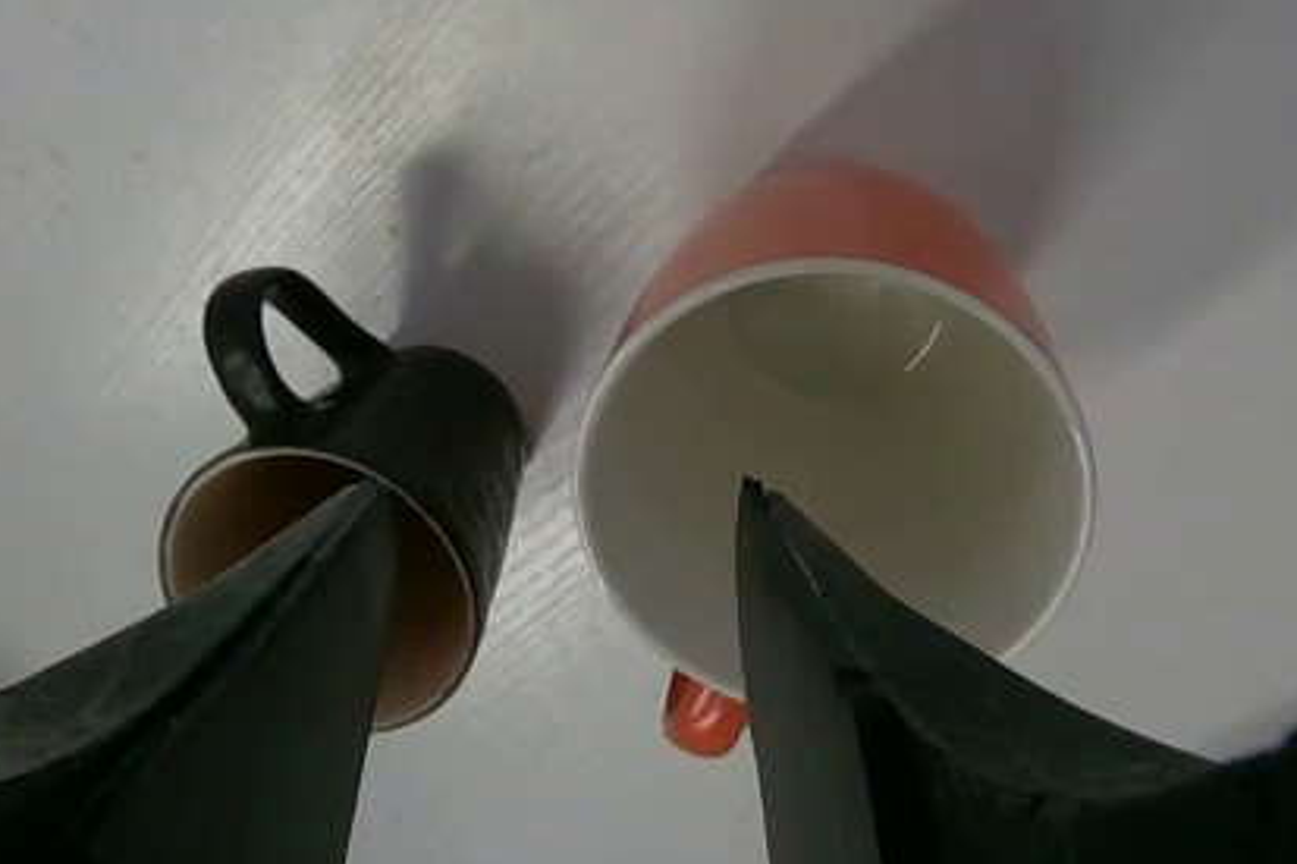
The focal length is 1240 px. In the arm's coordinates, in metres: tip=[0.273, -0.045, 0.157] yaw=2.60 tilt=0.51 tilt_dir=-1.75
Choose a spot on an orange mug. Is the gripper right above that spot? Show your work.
Orange mug: at (840, 347)
Spot straight below the gripper: (633, 362)
Error right in the picture ≈ 0.030 m
Error up in the picture ≈ -0.033 m
Picture right, in the arm's axes = (cos(yaw), sin(yaw)) = (cos(2.60), sin(2.60)) = (-0.857, 0.516)
Picture up, in the arm's axes = (-sin(yaw), cos(yaw)) = (-0.516, -0.857)
Move = error right · picture right + error up · picture up = 0.030 · (-0.857, 0.516) + (-0.033) · (-0.516, -0.857) = (-0.009, 0.044) m
New position = tip + move = (0.273, -0.045) + (-0.009, 0.044) = (0.264, -0.001) m
Length of the move = √((-0.009)² + 0.044²) = 0.045 m
Lined up (within 0.02 m)? 0.045 ≥ 0.02, so no
